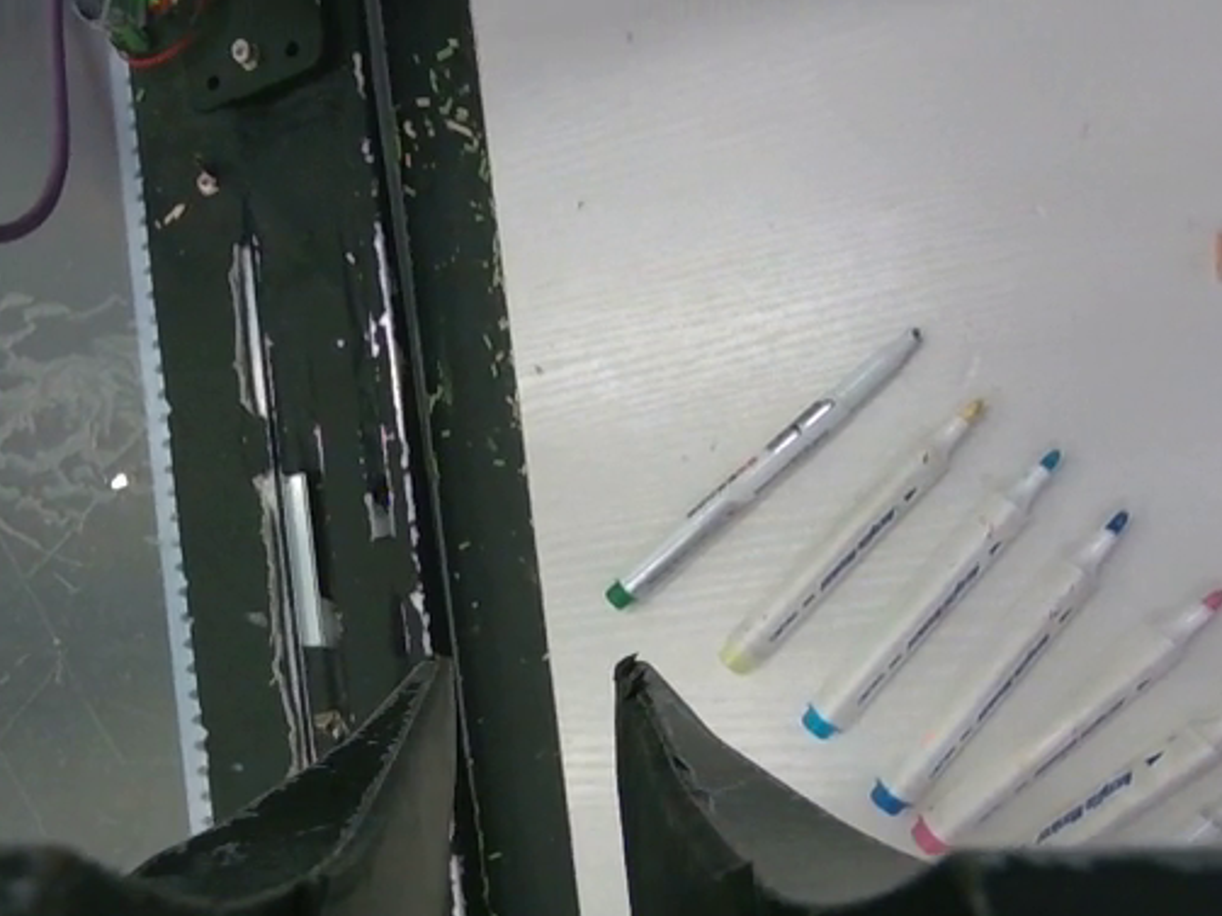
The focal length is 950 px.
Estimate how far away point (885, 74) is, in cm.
29.7
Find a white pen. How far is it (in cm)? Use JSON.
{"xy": [829, 411], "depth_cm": 29.8}
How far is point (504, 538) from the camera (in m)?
0.36
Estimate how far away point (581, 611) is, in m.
0.34
